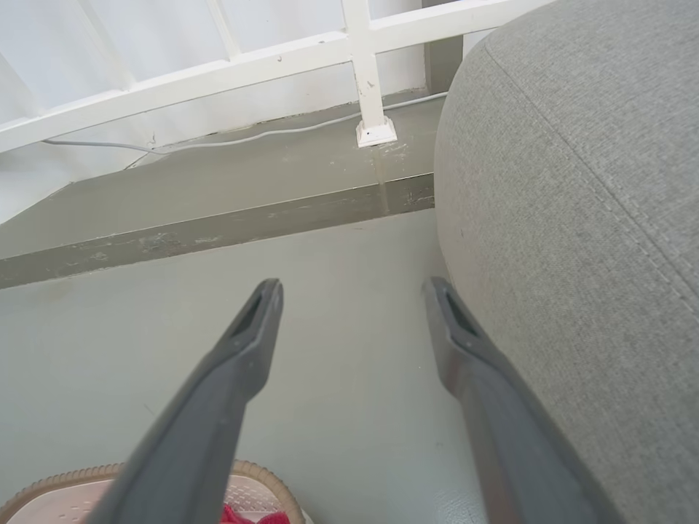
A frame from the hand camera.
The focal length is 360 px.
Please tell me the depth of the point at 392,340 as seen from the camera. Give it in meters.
0.468
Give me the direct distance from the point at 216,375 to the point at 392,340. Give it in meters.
0.411
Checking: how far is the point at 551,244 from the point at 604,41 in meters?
0.128
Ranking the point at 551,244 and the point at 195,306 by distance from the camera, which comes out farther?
point at 195,306
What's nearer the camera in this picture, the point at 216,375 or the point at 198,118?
point at 216,375
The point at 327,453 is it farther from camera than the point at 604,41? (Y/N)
Y
